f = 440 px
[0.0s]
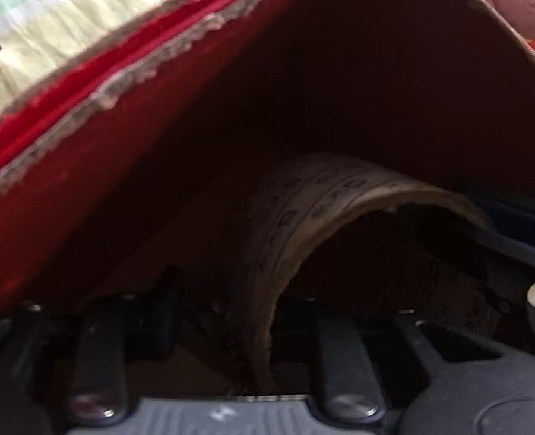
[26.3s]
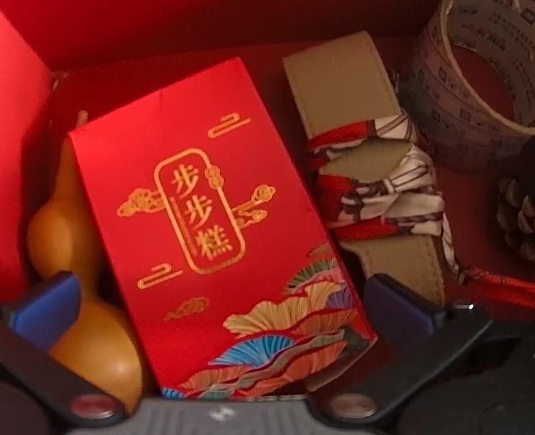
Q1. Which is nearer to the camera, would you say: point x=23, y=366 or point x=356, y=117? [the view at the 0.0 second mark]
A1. point x=23, y=366

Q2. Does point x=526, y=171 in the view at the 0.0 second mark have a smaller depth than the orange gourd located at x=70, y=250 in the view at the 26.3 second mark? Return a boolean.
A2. True

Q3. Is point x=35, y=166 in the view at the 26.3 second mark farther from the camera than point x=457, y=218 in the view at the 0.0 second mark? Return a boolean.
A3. True

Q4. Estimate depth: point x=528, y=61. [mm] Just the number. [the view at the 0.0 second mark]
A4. 94

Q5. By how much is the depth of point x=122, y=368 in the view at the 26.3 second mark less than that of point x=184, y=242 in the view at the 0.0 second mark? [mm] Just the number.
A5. 40

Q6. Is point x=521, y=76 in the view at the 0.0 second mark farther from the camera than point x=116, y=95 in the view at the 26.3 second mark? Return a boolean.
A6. False

